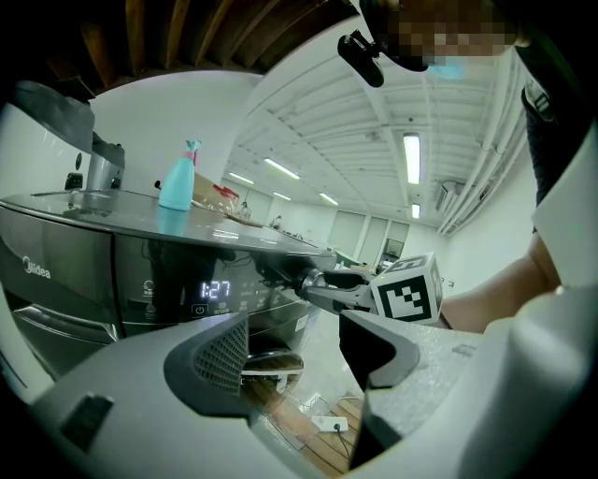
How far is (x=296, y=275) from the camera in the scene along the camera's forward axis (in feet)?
0.785

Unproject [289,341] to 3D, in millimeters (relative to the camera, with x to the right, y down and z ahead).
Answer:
(-15, 227, 272)

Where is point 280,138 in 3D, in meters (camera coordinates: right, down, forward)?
(-0.360, -2.374, 2.872)

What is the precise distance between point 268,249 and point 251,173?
608.3 centimetres

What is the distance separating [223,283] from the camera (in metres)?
0.144

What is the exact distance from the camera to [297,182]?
5.272m

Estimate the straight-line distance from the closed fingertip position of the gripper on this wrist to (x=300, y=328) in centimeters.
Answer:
24.6

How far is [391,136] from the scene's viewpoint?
144.4 centimetres

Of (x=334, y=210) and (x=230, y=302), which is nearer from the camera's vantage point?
(x=230, y=302)

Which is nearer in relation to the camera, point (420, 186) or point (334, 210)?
point (420, 186)

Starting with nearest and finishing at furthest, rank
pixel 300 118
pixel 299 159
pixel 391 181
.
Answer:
pixel 300 118
pixel 391 181
pixel 299 159

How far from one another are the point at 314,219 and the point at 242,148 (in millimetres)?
3710

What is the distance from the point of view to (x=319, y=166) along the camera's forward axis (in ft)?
12.132

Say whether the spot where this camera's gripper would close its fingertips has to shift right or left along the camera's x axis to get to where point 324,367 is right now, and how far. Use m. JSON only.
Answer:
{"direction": "right", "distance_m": 0.279}

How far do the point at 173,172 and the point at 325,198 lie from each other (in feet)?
17.805

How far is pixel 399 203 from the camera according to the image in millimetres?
3931

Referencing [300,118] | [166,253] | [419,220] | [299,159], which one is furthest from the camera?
[419,220]

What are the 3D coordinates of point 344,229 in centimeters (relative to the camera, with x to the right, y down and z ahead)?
(194.2, -39.3, 543.9)

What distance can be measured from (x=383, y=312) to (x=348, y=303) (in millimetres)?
49

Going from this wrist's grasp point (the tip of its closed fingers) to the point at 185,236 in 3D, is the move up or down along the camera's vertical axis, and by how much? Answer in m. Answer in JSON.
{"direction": "up", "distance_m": 0.057}

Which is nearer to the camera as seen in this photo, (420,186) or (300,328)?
(300,328)

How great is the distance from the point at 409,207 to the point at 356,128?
3.225 meters

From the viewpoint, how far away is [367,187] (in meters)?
3.883

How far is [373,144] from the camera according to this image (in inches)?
81.26

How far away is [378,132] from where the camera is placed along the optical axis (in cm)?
149.4

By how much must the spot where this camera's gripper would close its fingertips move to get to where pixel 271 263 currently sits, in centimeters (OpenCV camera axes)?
(-4.2, -2.0, 8.2)

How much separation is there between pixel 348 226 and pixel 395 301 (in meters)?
5.643
